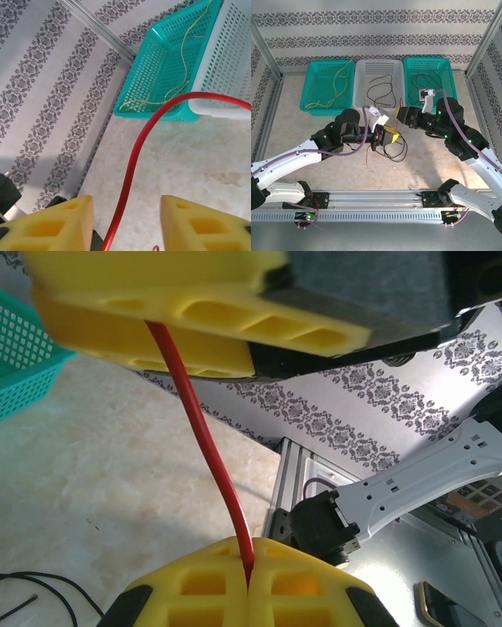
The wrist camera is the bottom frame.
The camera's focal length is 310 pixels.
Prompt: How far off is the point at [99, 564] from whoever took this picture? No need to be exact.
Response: Approximately 0.35m

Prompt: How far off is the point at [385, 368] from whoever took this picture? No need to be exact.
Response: Approximately 0.58m

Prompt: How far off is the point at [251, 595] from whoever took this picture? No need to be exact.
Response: Approximately 0.06m

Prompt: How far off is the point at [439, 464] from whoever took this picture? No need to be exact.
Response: Approximately 0.35m

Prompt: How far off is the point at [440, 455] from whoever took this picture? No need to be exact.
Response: Approximately 0.35m

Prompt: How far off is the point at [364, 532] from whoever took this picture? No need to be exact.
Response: Approximately 0.35m

